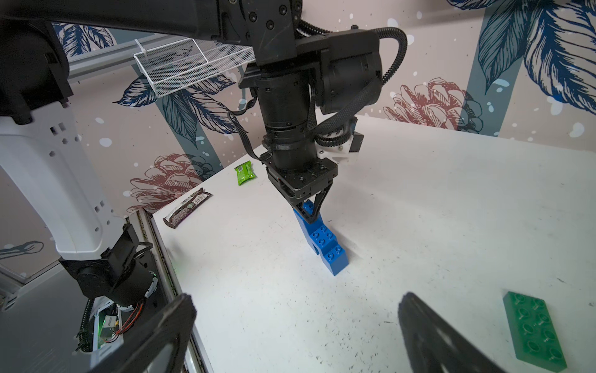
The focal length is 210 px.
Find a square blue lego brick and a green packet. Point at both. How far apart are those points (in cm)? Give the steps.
Square blue lego brick: pixel (336, 258), depth ≈ 32.7 cm
Green packet: pixel (245, 172), depth ≈ 62.5 cm
Gap across the image ≈ 25.5 cm
Depth gap = 62.5 - 32.7 = 29.8 cm
Distance = sqrt(gap across the image^2 + depth gap^2) = sqrt(25.5^2 + 29.8^2) = 39.2 cm
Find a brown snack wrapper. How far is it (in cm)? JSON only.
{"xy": [191, 202], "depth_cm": 57.5}
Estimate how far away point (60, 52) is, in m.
0.219
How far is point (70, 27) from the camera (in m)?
0.456
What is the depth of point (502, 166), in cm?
42.7
